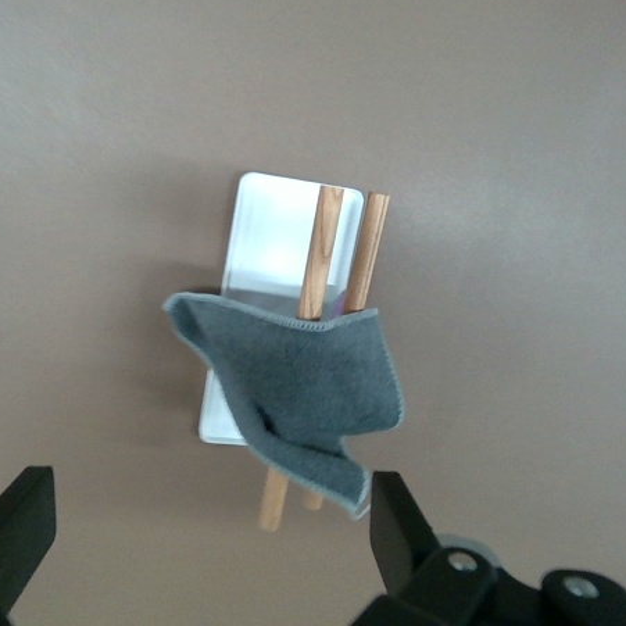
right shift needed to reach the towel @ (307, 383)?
Yes

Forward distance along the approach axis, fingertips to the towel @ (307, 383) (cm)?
19.0

